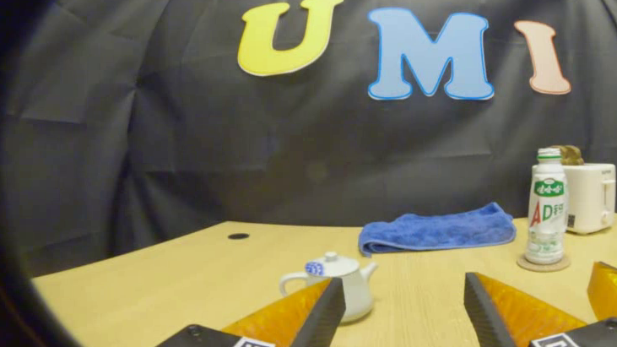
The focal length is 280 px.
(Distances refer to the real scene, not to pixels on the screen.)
What is the Euclidean distance between the point at [265, 198] and the point at [565, 269]?
Around 29.7 in.
Any idea how far the point at [208, 168] is from the point at [313, 15]?
Just about 24.2 in.
Is the separation between the point at [313, 15] and the camera under 10 in? Yes or no?
No
Would you say the point at [408, 252] lies more than 12 in from where the camera is? Yes or no?
Yes
